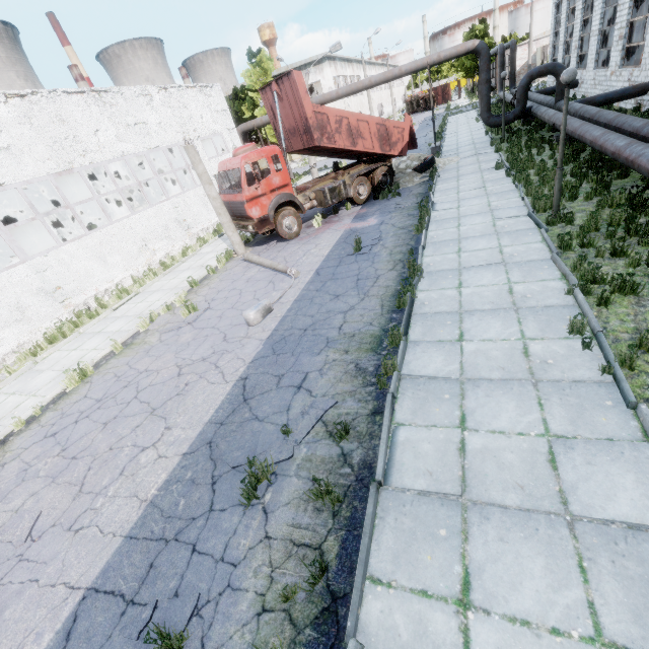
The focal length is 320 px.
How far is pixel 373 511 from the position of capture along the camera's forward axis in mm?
3822

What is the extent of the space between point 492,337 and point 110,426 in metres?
7.87

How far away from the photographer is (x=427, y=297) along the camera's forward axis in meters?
7.59

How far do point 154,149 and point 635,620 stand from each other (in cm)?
2226

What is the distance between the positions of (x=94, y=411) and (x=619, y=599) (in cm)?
914

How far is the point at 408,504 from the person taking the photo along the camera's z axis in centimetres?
391

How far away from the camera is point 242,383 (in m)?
6.80

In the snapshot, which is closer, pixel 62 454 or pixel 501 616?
pixel 501 616

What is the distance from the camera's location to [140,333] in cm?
1055

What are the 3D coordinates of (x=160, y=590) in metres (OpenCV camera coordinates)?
(-1.96, 3.18, 3.88)

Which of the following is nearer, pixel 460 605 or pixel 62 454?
pixel 460 605

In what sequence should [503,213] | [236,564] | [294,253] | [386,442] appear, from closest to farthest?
1. [236,564]
2. [386,442]
3. [503,213]
4. [294,253]

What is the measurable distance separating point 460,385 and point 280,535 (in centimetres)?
338

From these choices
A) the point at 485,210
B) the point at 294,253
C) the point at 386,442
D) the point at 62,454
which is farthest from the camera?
the point at 294,253

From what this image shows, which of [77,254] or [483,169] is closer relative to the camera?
[77,254]

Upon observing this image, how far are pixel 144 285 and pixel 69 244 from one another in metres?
3.14

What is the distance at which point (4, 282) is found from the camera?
37.8 feet

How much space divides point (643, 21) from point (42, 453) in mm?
31978

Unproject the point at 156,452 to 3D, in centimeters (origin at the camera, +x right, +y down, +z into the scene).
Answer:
(-301, 230, 582)

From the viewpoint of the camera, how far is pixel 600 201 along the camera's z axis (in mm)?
8844

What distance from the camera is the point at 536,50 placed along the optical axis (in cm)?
4325

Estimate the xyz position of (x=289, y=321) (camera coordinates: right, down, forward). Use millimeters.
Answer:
(-910, -66, 8438)

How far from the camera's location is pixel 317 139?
44.6 ft
